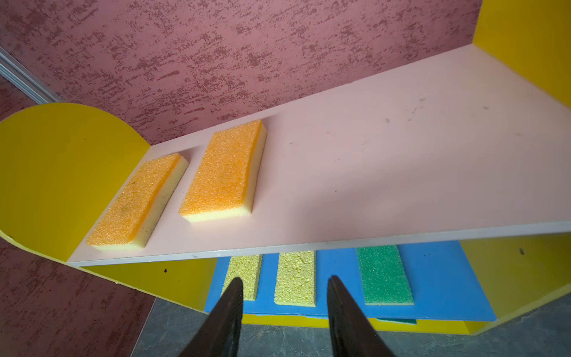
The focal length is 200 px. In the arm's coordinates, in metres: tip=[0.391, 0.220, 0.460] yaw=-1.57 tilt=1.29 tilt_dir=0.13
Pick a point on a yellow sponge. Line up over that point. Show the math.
Yellow sponge: at (223, 186)
Spot straight below the gripper: (307, 310)
Error right in the image: about -0.066 m
Error up in the image: about 0.097 m
Image right, in the arm's axes = (cos(yaw), sin(yaw)) = (cos(-1.57), sin(-1.57)) = (0.001, -1.000)
Image up, in the arm's axes = (-sin(yaw), cos(yaw)) = (1.000, 0.001)
Move = error right * image right + error up * image up = -0.066 * (0.001, -1.000) + 0.097 * (1.000, 0.001) = (0.097, 0.066) m
New position = tip + move = (0.391, 0.220) + (0.097, 0.066) = (0.488, 0.286) m
Length of the move = sqrt(0.097^2 + 0.066^2) = 0.117 m
Already lined up (within 0.02 m)? 0.117 >= 0.02, so no
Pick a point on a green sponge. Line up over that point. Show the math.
Green sponge: at (383, 277)
Spot straight below the gripper: (307, 310)
Error right in the image: about 0.060 m
Error up in the image: about 0.088 m
Image right, in the arm's axes = (cos(yaw), sin(yaw)) = (cos(-1.57), sin(-1.57)) = (0.001, -1.000)
Image up, in the arm's axes = (-sin(yaw), cos(yaw)) = (1.000, 0.001)
Move = error right * image right + error up * image up = 0.060 * (0.001, -1.000) + 0.088 * (1.000, 0.001) = (0.088, -0.060) m
New position = tip + move = (0.391, 0.220) + (0.088, -0.060) = (0.479, 0.160) m
Length of the move = sqrt(0.088^2 + (-0.060)^2) = 0.107 m
Already lined up (within 0.02 m)? 0.107 >= 0.02, so no
